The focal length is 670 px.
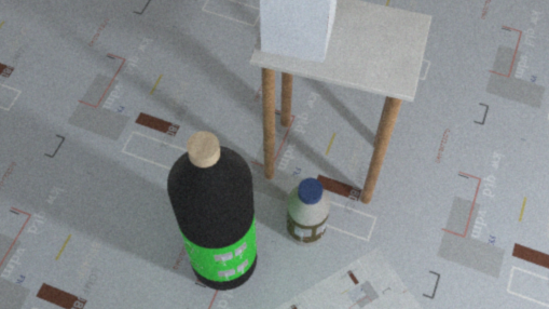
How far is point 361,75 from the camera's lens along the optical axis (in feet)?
2.28

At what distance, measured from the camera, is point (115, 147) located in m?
0.97

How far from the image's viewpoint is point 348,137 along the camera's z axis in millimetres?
982

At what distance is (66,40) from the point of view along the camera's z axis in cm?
106.4

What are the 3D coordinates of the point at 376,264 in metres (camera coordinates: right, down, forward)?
(0.136, 0.146, 0.890)

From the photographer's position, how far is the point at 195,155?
2.017 ft

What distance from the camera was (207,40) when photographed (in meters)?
1.06

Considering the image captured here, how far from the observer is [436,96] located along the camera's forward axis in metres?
1.02

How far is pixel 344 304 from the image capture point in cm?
86.5

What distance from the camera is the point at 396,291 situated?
873mm
